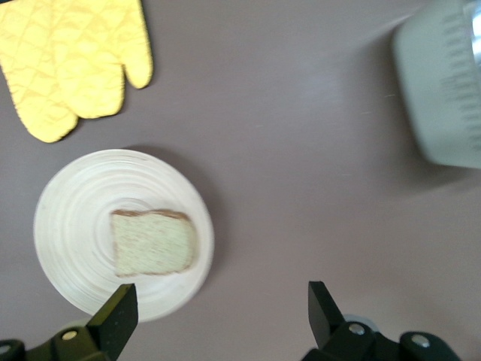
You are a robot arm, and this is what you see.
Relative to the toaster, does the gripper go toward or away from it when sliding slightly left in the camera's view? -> away from
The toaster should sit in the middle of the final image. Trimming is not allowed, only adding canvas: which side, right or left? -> right
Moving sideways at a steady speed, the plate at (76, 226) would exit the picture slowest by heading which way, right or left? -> right
